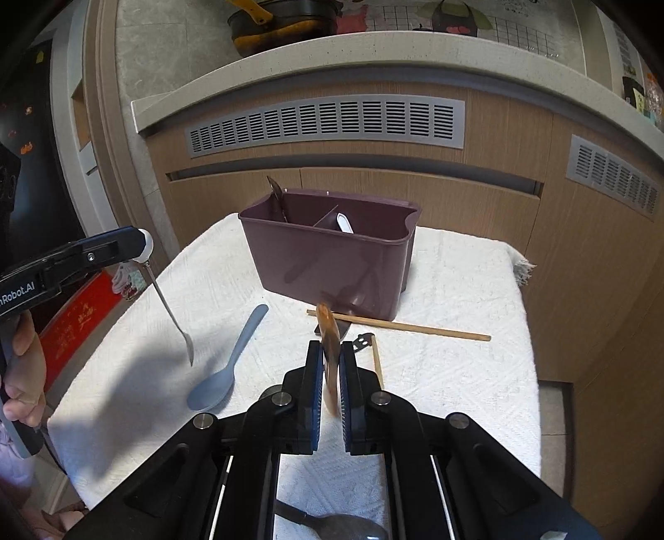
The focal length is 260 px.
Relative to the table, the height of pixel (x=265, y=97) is 0.24 m.
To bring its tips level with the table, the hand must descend 0.10 m.
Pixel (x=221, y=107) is 0.24 m above the table.
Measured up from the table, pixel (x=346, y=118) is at 0.18 m.
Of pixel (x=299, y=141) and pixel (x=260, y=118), pixel (x=299, y=141) is lower.
